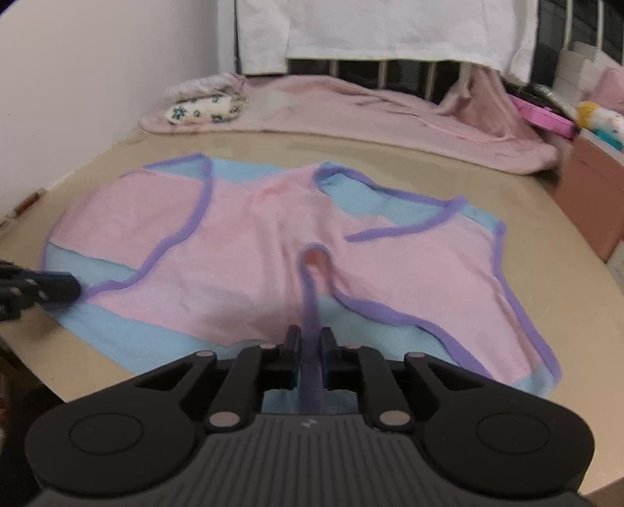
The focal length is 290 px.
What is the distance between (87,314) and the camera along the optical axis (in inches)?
6.76

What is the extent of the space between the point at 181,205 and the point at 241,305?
0.541ft

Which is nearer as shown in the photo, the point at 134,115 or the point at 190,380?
the point at 190,380

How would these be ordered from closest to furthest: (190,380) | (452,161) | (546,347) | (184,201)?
(190,380)
(546,347)
(184,201)
(452,161)

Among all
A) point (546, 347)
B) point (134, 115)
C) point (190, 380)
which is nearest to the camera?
point (190, 380)

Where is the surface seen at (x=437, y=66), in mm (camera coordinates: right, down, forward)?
(329, -527, 587)

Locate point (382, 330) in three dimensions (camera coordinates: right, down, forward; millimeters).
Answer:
(45, 41, 183)

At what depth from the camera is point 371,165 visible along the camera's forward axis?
0.39 meters

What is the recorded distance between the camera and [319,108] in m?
0.54

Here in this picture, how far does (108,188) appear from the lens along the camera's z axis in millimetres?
330

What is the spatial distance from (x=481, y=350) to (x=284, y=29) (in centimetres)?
76.1

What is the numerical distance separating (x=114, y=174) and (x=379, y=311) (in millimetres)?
435

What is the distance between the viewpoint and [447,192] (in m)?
0.34

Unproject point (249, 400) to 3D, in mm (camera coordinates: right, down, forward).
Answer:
(-15, 32, 64)

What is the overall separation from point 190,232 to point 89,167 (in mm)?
375

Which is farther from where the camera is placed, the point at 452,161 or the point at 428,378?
the point at 452,161

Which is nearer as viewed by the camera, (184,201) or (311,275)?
(311,275)

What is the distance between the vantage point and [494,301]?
204 mm

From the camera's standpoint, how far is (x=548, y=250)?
0.26 metres

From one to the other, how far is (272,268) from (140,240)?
0.14 meters

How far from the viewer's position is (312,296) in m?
0.20

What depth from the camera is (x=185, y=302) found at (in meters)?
0.19

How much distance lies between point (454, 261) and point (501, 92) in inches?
21.15
